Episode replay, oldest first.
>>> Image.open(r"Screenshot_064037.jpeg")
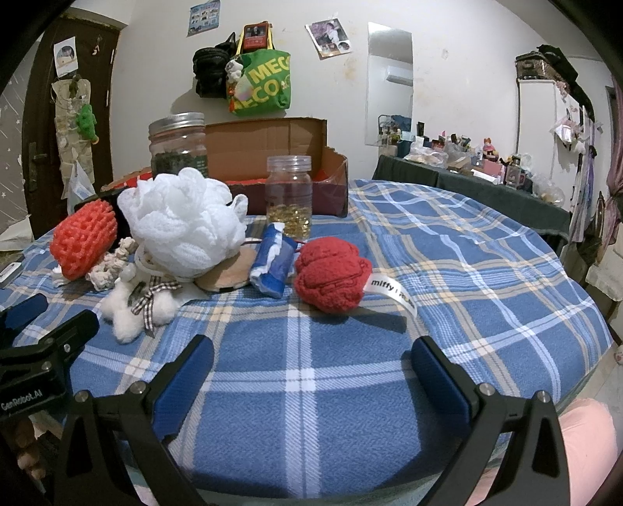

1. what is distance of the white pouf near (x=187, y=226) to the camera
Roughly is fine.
0.12 metres
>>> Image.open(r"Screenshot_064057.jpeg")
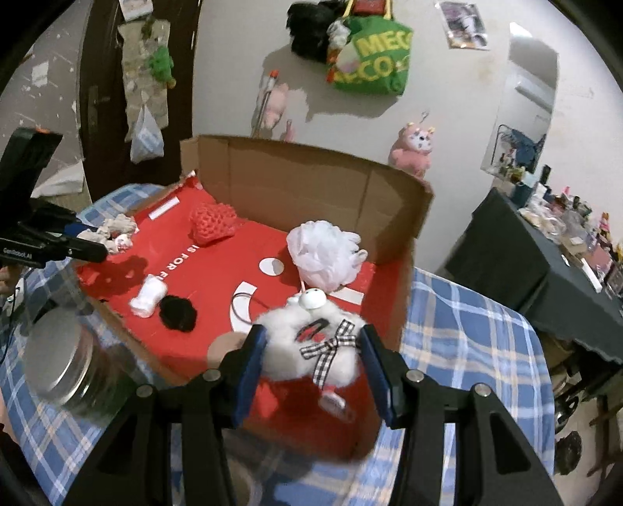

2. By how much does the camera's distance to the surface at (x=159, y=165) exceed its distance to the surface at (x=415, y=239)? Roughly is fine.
0.93 metres
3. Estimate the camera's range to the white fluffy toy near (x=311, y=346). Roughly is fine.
0.10 metres
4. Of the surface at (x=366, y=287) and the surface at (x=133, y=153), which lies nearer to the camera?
the surface at (x=366, y=287)
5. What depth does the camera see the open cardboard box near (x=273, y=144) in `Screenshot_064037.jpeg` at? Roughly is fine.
0.46 metres
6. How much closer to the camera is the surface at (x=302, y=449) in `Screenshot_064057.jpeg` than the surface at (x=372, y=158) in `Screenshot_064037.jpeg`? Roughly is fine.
1.18 metres
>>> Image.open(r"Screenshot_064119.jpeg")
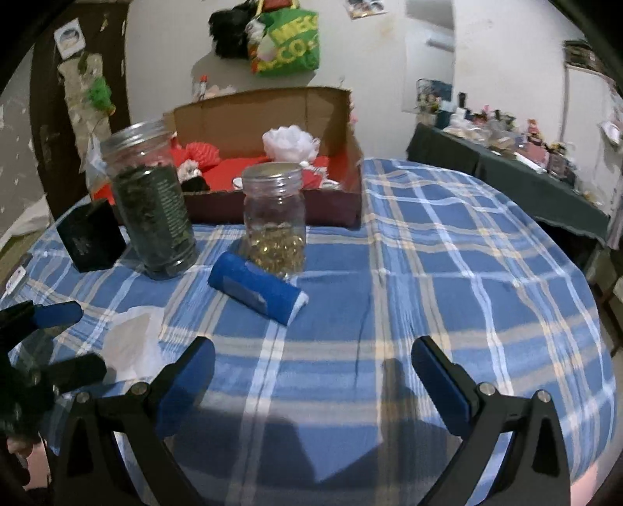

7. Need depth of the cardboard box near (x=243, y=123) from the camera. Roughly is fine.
0.38 metres
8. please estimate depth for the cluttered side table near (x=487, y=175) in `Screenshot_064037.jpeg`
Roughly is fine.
0.84 metres
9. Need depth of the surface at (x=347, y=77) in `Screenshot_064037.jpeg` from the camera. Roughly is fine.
1.03 metres
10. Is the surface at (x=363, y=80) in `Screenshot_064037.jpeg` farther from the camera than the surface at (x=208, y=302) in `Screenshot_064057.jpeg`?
yes
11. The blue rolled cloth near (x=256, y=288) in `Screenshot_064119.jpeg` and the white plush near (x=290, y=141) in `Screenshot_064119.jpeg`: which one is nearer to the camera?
the blue rolled cloth
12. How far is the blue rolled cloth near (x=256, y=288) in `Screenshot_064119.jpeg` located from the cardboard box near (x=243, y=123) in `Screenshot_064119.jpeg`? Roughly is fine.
0.38 metres
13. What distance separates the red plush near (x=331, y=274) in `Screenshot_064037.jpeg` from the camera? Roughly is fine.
0.13 metres
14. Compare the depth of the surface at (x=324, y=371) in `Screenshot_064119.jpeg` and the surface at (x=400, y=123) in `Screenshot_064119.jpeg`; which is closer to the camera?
the surface at (x=324, y=371) in `Screenshot_064119.jpeg`
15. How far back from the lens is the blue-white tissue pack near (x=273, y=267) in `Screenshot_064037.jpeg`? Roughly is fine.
0.16 metres
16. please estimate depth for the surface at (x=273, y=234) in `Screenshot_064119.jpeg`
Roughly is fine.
0.16 metres
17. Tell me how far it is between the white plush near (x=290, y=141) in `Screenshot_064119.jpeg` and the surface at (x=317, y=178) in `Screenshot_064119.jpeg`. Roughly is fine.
0.13 metres
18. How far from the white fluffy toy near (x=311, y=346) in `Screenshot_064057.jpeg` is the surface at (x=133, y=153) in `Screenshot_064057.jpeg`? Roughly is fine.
1.44 metres
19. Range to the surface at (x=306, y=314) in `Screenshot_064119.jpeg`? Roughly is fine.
0.15 metres
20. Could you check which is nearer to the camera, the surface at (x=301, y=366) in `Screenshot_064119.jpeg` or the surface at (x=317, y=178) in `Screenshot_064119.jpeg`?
the surface at (x=301, y=366) in `Screenshot_064119.jpeg`
